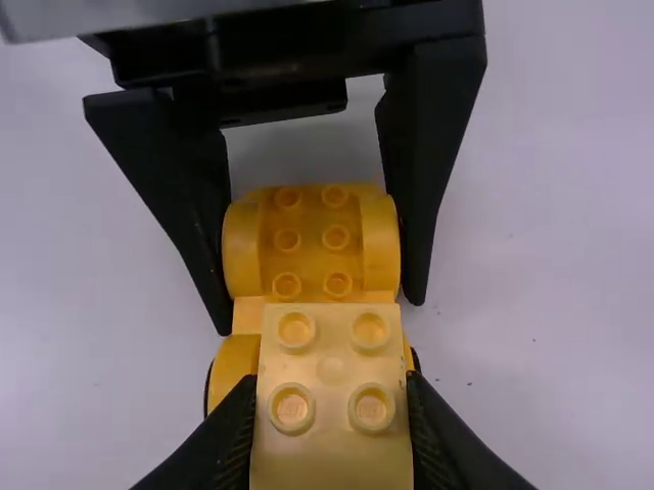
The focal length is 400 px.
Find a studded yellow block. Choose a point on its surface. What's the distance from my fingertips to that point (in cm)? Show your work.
Where the fingertips would meet: pixel (331, 396), depth ≈ 9.5 cm
Studded yellow block: pixel (332, 421), depth ≈ 8.1 cm
Ahead = object depth − fingertip depth = 8.1 − 9.5 = -1.4 cm
Right of the fingertips ≈ 0.0 cm
Down from the fingertips ≈ 0.0 cm
Straight-line distance = √(ahead² + right² + down²) = √((-1.4)² + 0.0² + 0.0²) = 1.4 cm
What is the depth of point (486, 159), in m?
0.177
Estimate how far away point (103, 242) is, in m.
0.163
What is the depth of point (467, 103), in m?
0.101
